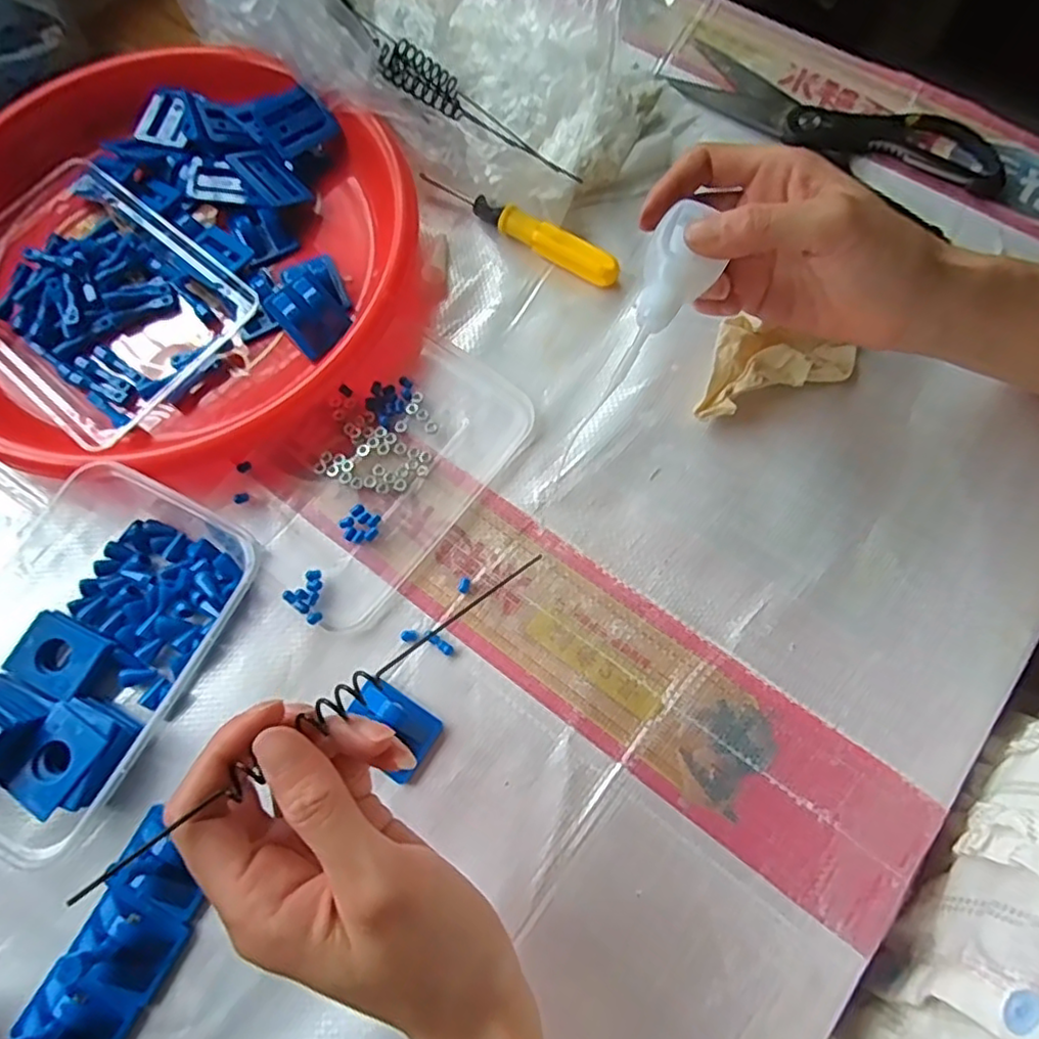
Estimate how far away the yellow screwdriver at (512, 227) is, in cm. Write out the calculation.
Edges: (421, 174), (618, 278)
Physical span across the line of sight ≈ 13.7 cm
Span in pixels = √((618 − 421)² + (278 − 174)²) = 223 px
Focal length ≈ 660 px
Depth = focal length × physical span / span in pixels = 660 × 13.7 / 223 = 40.5 cm
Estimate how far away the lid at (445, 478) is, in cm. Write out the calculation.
Edges: (495, 371), (293, 611)
Physical span across the line of sight ≈ 17.3 cm
Span in pixels = √((495 − 293)² + (611 − 371)²) = 314 px
Depth = focal length × physical span / span in pixels = 660 × 17.3 / 314 = 36.4 cm
